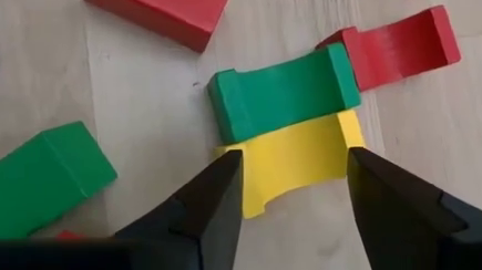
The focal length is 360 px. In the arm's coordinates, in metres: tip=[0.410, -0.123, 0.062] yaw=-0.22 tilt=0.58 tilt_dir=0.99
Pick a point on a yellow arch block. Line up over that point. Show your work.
Yellow arch block: pixel (288, 166)
Where the gripper would land: (259, 163)
Error right in the picture ≈ 0.015 m
Error up in the picture ≈ -0.002 m
Picture right, in the arm's axes = (cos(yaw), sin(yaw)) = (cos(-0.22), sin(-0.22)) = (0.976, -0.218)
Picture up, in the arm's axes = (-sin(yaw), cos(yaw)) = (0.218, 0.976)
Move = error right × picture right + error up × picture up = 0.015 × (0.976, -0.218) + (-0.002) × (0.218, 0.976) = (0.014, -0.005) m
Target = tip + move = (0.410, -0.123) + (0.014, -0.005) = (0.424, -0.128) m
Length of the move = √(0.014² + (-0.005)²) = 0.015 m
Already lined up (within 0.02 m)? 0.015 < 0.02, so yes
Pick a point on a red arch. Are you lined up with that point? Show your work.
Red arch: pixel (397, 49)
Where the gripper would land: (259, 163)
Error right in the picture ≈ 0.075 m
Error up in the picture ≈ 0.059 m
Picture right, in the arm's axes = (cos(yaw), sin(yaw)) = (cos(-0.22), sin(-0.22)) = (0.976, -0.218)
Picture up, in the arm's axes = (-sin(yaw), cos(yaw)) = (0.218, 0.976)
Move = error right × picture right + error up × picture up = 0.075 × (0.976, -0.218) + 0.059 × (0.218, 0.976) = (0.086, 0.041) m
Target = tip + move = (0.410, -0.123) + (0.086, 0.041) = (0.496, -0.082) m
Length of the move = √(0.086² + 0.041²) = 0.095 m
Lined up (within 0.02 m)? 0.095 ≥ 0.02, so no
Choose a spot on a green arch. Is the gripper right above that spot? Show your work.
Green arch: pixel (283, 99)
Where the gripper would land: (259, 163)
Error right in the picture ≈ 0.012 m
Error up in the picture ≈ 0.028 m
Picture right, in the arm's axes = (cos(yaw), sin(yaw)) = (cos(-0.22), sin(-0.22)) = (0.976, -0.218)
Picture up, in the arm's axes = (-sin(yaw), cos(yaw)) = (0.218, 0.976)
Move = error right × picture right + error up × picture up = 0.012 × (0.976, -0.218) + 0.028 × (0.218, 0.976) = (0.018, 0.025) m
Target = tip + move = (0.410, -0.123) + (0.018, 0.025) = (0.428, -0.098) m
Length of the move = √(0.018² + 0.025²) = 0.031 m
Lined up (within 0.02 m)? 0.031 ≥ 0.02, so no
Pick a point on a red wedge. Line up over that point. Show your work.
Red wedge: pixel (156, 2)
Where the gripper would land: (259, 163)
Error right in the picture ≈ -0.045 m
Error up in the picture ≈ 0.062 m
Picture right, in the arm's axes = (cos(yaw), sin(yaw)) = (cos(-0.22), sin(-0.22)) = (0.976, -0.218)
Picture up, in the arm's axes = (-sin(yaw), cos(yaw)) = (0.218, 0.976)
Move = error right × picture right + error up × picture up = -0.045 × (0.976, -0.218) + 0.062 × (0.218, 0.976) = (-0.030, 0.070) m
Target = tip + move = (0.410, -0.123) + (-0.030, 0.070) = (0.380, -0.053) m
Length of the move = √((-0.030)² + 0.070²) = 0.076 m
Already lined up (within 0.02 m)? 0.076 ≥ 0.02, so no
